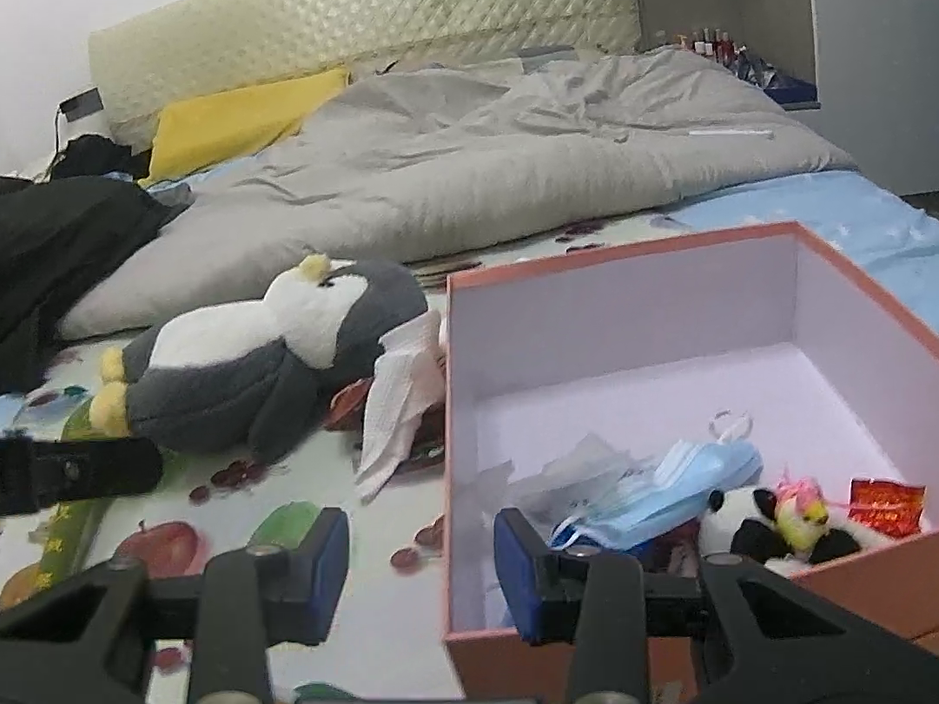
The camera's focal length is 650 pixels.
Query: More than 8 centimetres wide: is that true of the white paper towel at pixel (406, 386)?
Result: No.
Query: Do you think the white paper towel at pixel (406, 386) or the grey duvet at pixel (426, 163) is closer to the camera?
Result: The white paper towel.
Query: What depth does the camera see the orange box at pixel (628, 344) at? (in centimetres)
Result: 53.0 centimetres.
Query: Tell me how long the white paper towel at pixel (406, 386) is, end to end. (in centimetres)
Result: 13.9 centimetres.
